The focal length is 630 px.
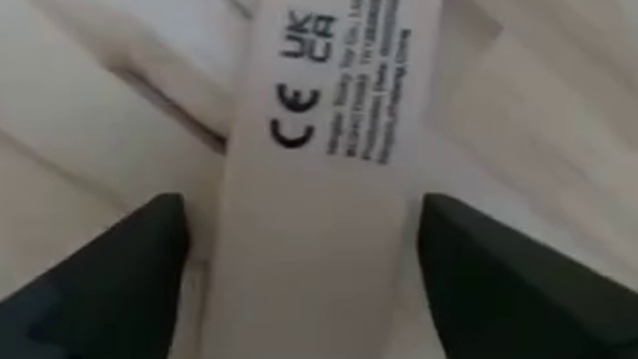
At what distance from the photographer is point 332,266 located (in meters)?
0.093

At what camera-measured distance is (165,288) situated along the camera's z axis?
0.093 m

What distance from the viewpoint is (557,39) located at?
4.16 inches

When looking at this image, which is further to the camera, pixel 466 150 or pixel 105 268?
pixel 466 150

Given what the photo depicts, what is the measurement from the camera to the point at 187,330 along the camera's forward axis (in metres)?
0.097

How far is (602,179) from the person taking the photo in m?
0.110

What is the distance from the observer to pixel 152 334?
88 millimetres

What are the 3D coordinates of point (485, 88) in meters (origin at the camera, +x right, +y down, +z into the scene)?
(0.026, -0.015, 0.105)

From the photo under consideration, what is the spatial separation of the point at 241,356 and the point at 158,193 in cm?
2.7

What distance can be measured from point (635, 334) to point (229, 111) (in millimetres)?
60

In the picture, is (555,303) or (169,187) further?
(169,187)

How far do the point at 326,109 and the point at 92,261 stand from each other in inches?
1.48

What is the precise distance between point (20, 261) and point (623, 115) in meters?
0.099

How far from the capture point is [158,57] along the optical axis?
3.74 inches

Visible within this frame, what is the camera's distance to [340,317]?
9.4 cm

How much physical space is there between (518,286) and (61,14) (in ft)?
0.244

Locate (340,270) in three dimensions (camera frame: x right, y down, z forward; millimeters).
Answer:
(3, 13, 93)

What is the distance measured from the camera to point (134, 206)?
9.7cm

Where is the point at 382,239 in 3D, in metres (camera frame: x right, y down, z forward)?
(0.009, 0.008, 0.093)

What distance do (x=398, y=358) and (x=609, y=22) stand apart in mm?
64

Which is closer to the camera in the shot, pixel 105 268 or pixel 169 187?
pixel 105 268
